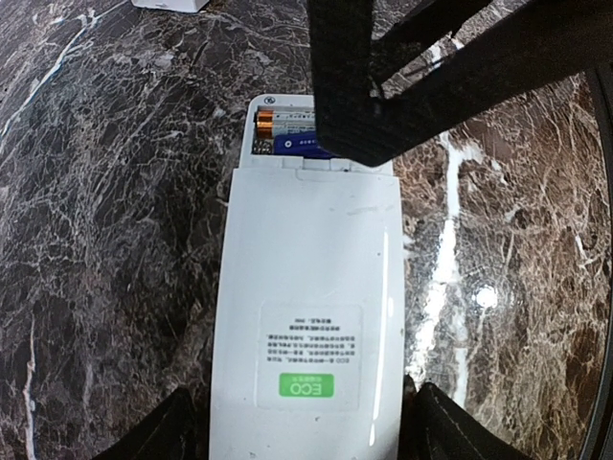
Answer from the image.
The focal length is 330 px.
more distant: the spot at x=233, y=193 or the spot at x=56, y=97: the spot at x=56, y=97
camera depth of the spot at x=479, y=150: 13 cm
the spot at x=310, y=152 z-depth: 11 cm
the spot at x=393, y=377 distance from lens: 8 cm
